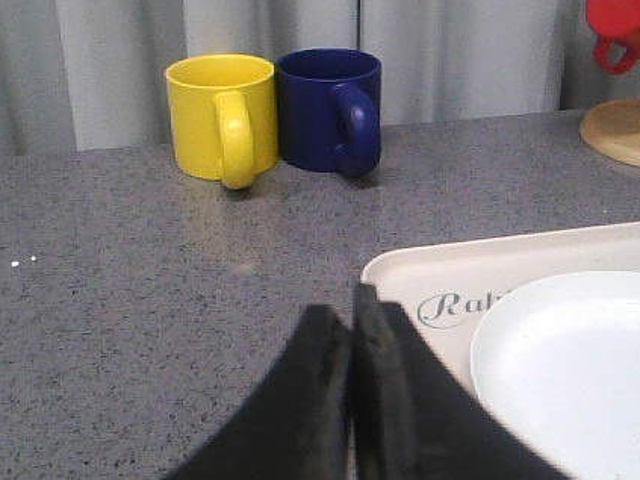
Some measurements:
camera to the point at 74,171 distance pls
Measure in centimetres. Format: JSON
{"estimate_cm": 62.9}
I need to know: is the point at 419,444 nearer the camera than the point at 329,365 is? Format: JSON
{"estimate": true}
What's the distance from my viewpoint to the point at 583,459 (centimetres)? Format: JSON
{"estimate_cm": 34.4}
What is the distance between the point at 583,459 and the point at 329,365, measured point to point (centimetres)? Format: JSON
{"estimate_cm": 28.4}
